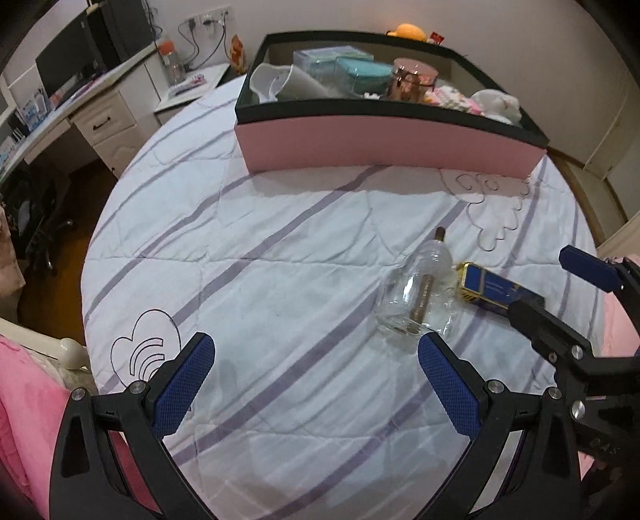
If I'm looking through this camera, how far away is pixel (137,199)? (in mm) 173
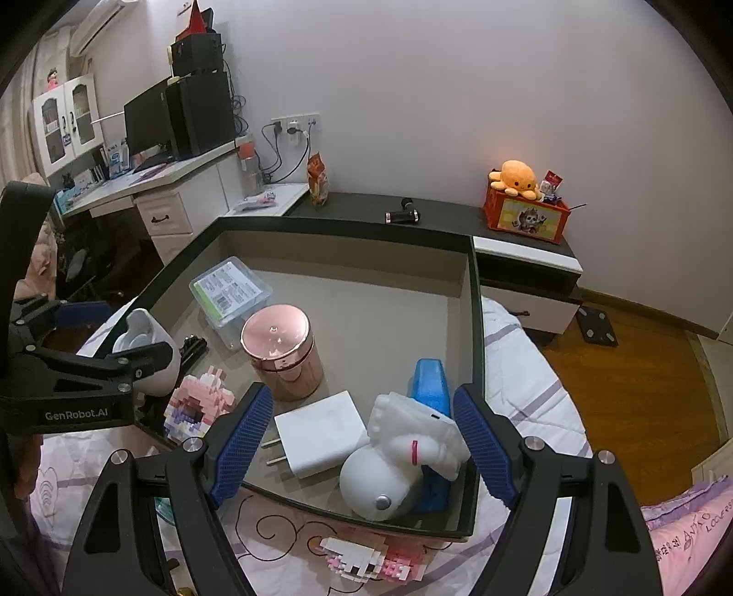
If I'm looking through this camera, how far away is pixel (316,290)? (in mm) 271
